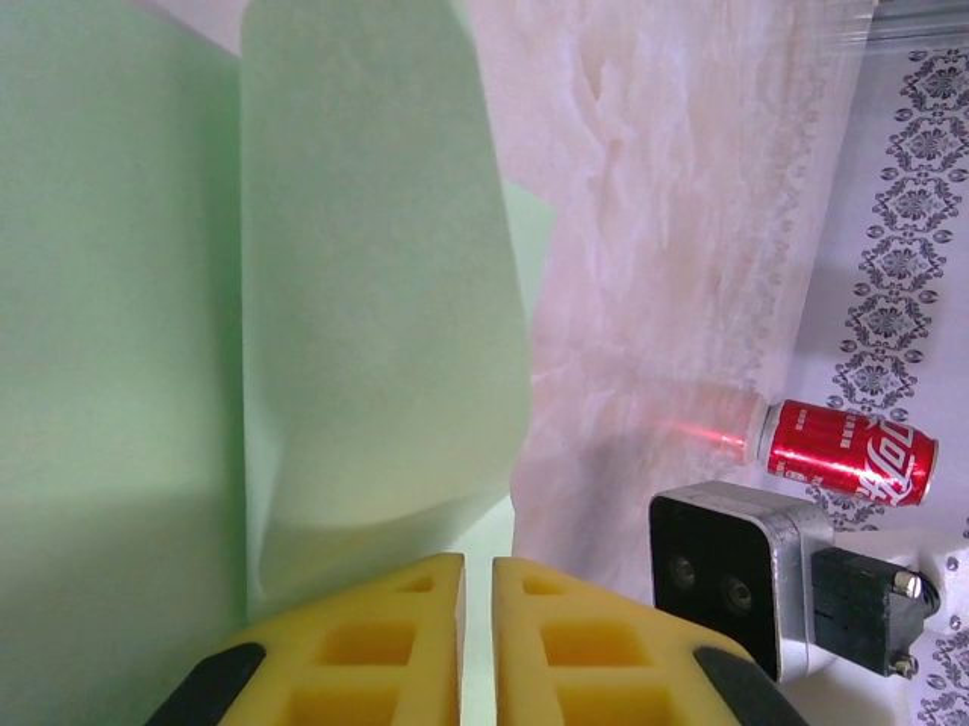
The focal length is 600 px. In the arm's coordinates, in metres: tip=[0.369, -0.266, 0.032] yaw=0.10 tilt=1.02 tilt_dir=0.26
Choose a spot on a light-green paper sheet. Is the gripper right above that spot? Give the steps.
Light-green paper sheet: pixel (338, 235)
Going straight down, the gripper lands at: (400, 551)
Error right in the picture ~ -0.018 m
Error up in the picture ~ 0.056 m
Picture right, in the arm's axes = (cos(yaw), sin(yaw)) = (cos(0.10), sin(0.10)) = (0.995, 0.100)
Picture up, in the arm's axes = (-sin(yaw), cos(yaw)) = (-0.100, 0.995)
Move = error right * picture right + error up * picture up = -0.018 * (0.995, 0.100) + 0.056 * (-0.100, 0.995) = (-0.024, 0.054) m
New position = tip + move = (0.369, -0.266) + (-0.024, 0.054) = (0.345, -0.212) m
Distance to move = sqrt((-0.024)**2 + 0.054**2) = 0.059 m
Lined up (within 0.02 m)? 0.059 >= 0.02, so no
